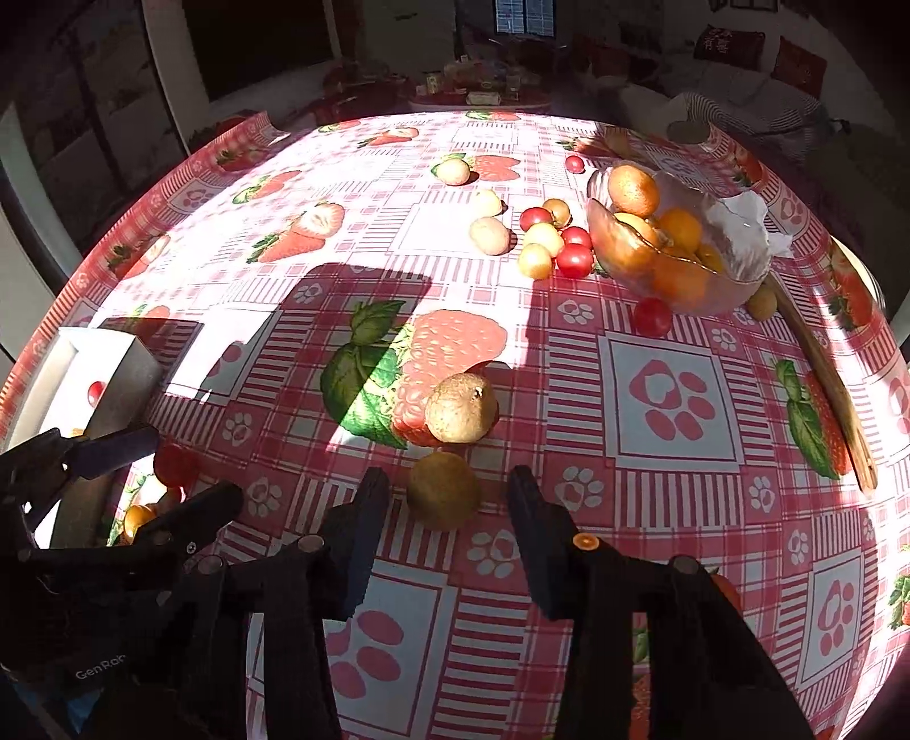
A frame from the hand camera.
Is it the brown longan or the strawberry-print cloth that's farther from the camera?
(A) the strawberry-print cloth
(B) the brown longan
A
